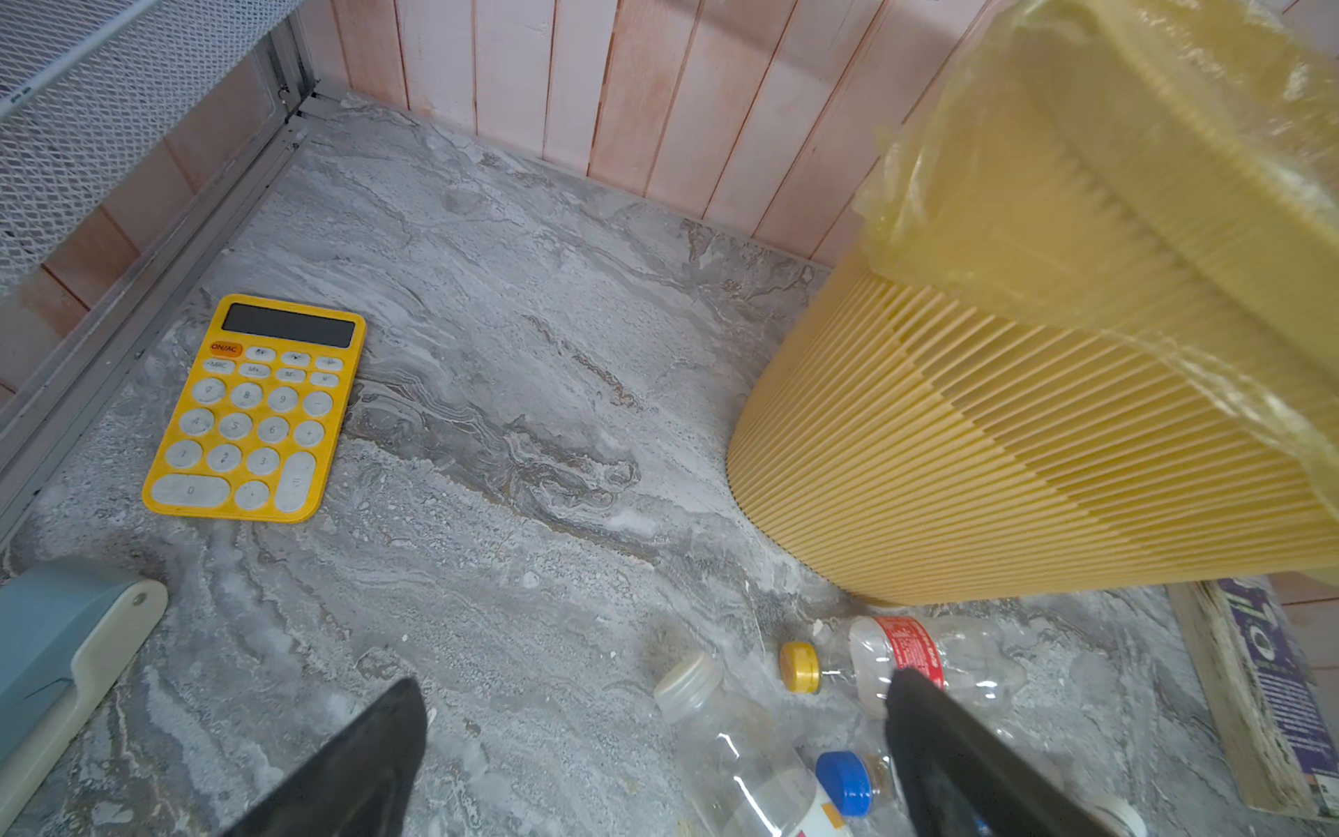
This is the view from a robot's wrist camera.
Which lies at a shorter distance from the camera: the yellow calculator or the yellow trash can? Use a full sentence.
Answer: Of the yellow calculator and the yellow trash can, the camera is closer to the yellow trash can.
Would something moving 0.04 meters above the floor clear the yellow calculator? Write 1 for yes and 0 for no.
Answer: 1
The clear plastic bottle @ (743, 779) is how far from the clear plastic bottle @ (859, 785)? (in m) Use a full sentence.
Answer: The Euclidean distance from the clear plastic bottle @ (859, 785) to the clear plastic bottle @ (743, 779) measures 0.07 meters.
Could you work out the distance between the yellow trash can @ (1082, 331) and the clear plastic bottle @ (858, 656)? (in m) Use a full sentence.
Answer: A straight line from the yellow trash can @ (1082, 331) to the clear plastic bottle @ (858, 656) would be 0.25 meters long.
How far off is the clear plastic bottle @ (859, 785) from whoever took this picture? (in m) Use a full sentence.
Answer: Relative to the camera, the clear plastic bottle @ (859, 785) sits at a depth of 0.28 meters.
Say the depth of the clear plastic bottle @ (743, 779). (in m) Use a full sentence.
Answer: From the look of it, the clear plastic bottle @ (743, 779) is 0.28 meters from the camera.
